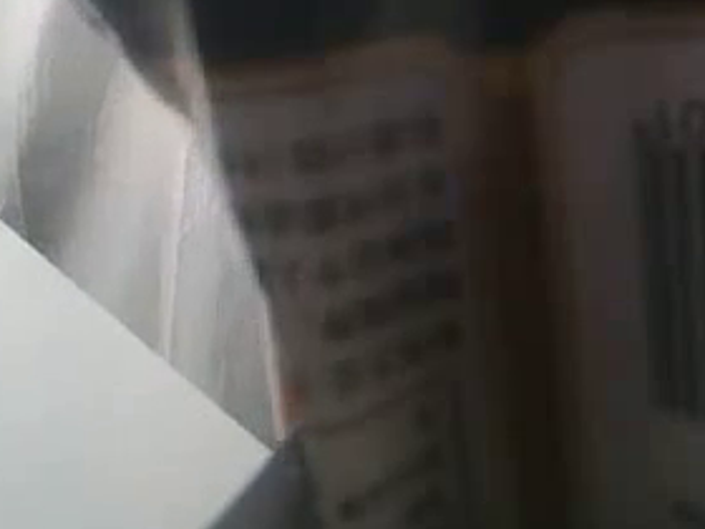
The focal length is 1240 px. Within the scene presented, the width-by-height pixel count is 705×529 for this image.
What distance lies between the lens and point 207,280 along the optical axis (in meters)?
1.103

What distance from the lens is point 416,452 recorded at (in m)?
0.088

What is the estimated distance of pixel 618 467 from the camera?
0.089 metres

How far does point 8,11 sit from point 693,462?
3.959 feet

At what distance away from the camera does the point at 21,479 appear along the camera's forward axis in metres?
0.834

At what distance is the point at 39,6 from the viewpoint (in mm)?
1179

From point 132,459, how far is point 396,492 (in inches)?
31.29

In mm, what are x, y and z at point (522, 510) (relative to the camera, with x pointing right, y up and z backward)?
(12, -18, -91)

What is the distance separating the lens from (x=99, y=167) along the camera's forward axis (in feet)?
3.929

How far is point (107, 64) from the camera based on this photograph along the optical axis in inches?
44.88

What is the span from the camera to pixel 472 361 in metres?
0.087

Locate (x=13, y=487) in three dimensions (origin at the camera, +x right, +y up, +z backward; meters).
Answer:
(-0.202, -0.135, -0.827)

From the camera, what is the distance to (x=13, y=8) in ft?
3.970

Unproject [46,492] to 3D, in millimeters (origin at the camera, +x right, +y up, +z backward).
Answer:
(-182, -138, -826)
